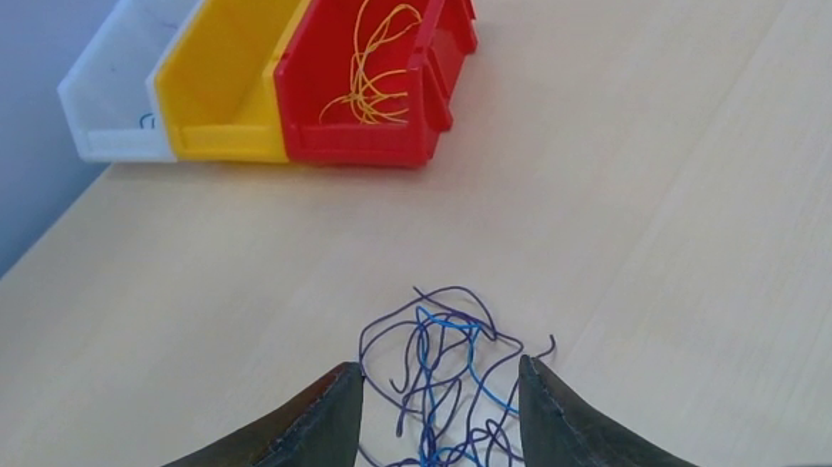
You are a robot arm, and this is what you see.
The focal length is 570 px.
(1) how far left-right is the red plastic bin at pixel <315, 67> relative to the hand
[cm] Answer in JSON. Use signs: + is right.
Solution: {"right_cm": -10.9}
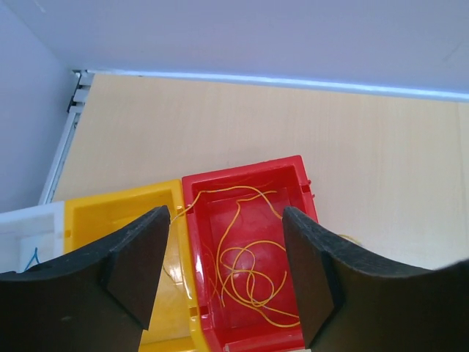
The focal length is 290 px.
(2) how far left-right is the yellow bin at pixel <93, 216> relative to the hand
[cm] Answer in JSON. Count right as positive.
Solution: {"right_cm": -14.6}
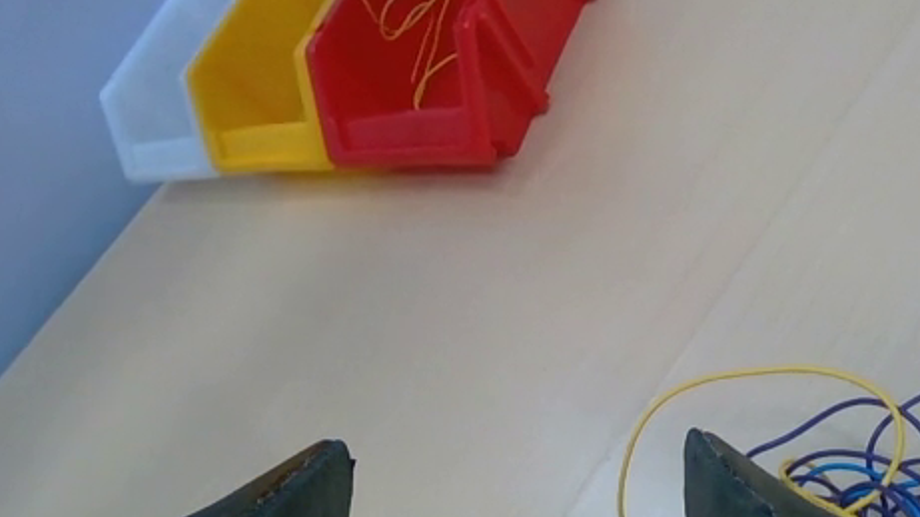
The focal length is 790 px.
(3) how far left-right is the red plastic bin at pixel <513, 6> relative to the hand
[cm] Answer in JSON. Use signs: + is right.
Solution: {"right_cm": -0.8}
